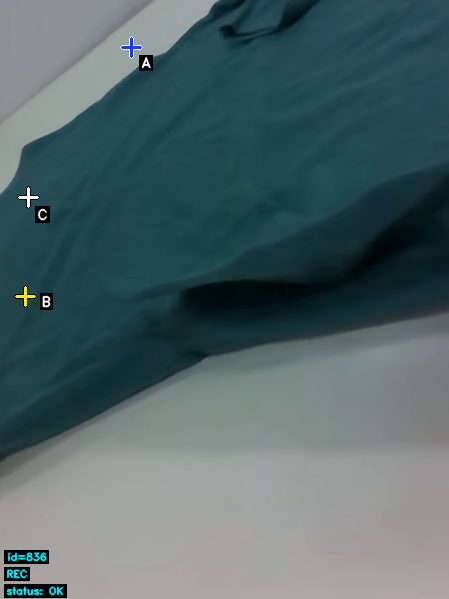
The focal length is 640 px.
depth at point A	87 centimetres
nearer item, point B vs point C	point B
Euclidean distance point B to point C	22 centimetres
